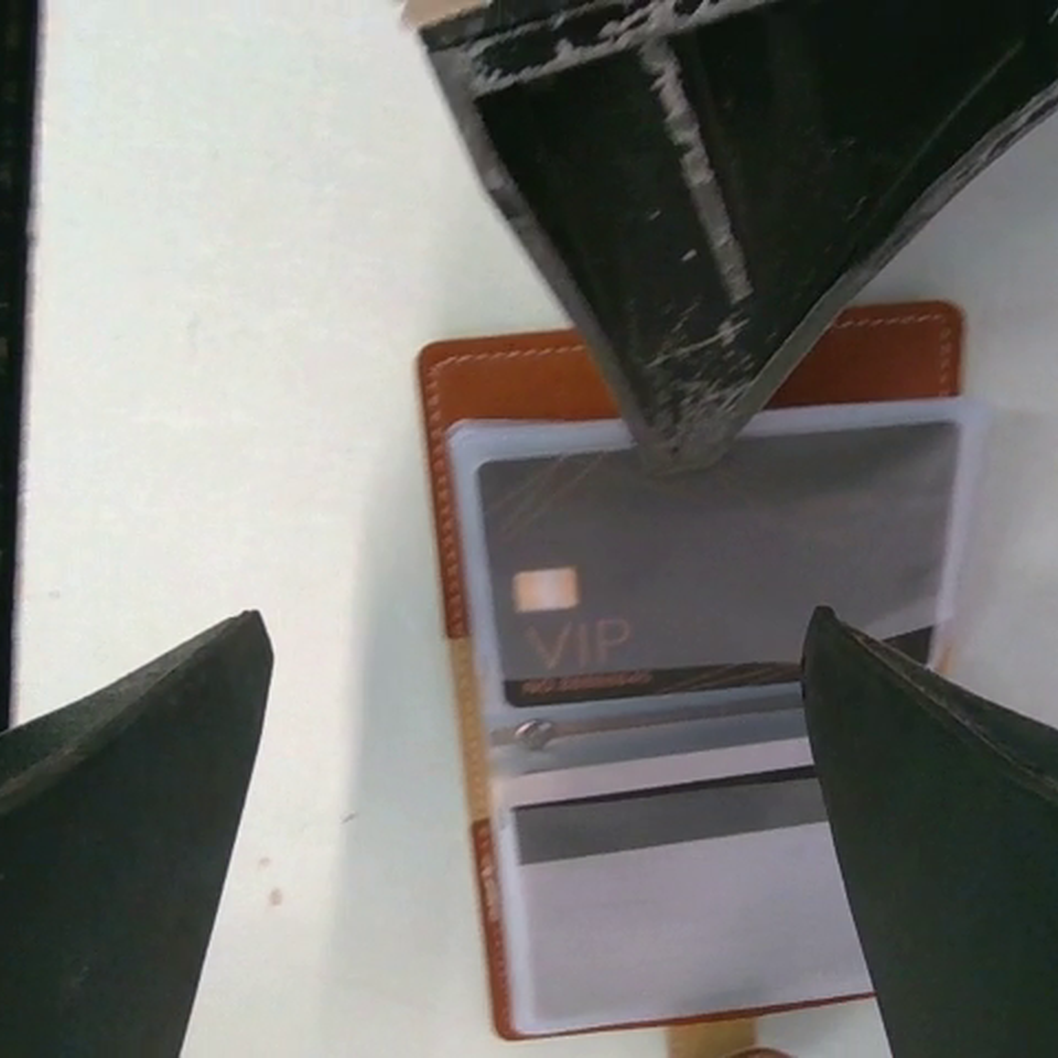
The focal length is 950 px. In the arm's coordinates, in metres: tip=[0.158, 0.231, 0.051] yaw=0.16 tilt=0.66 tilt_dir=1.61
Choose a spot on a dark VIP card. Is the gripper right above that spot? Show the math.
Dark VIP card: at (660, 574)
Where the gripper would land: (517, 586)
Error right in the picture ~ 0.027 m
Error up in the picture ~ 0.002 m
Picture right, in the arm's axes = (cos(yaw), sin(yaw)) = (cos(0.16), sin(0.16)) = (0.987, 0.159)
Picture up, in the arm's axes = (-sin(yaw), cos(yaw)) = (-0.159, 0.987)
Move = error right * picture right + error up * picture up = 0.027 * (0.987, 0.159) + 0.002 * (-0.159, 0.987) = (0.026, 0.006) m
New position = tip + move = (0.158, 0.231) + (0.026, 0.006) = (0.184, 0.237) m
Length of the move = sqrt(0.026**2 + 0.006**2) = 0.027 m
Lined up (within 0.02 m)? 0.027 >= 0.02, so no
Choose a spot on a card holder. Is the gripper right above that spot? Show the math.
Card holder: at (640, 792)
Where the gripper would land: (517, 586)
Error right in the picture ~ 0.025 m
Error up in the picture ~ -0.045 m
Picture right, in the arm's axes = (cos(yaw), sin(yaw)) = (cos(0.16), sin(0.16)) = (0.987, 0.159)
Picture up, in the arm's axes = (-sin(yaw), cos(yaw)) = (-0.159, 0.987)
Move = error right * picture right + error up * picture up = 0.025 * (0.987, 0.159) + (-0.045) * (-0.159, 0.987) = (0.032, -0.040) m
New position = tip + move = (0.158, 0.231) + (0.032, -0.040) = (0.190, 0.191) m
Length of the move = sqrt(0.032**2 + (-0.040)**2) = 0.051 m
Lined up (within 0.02 m)? 0.051 >= 0.02, so no
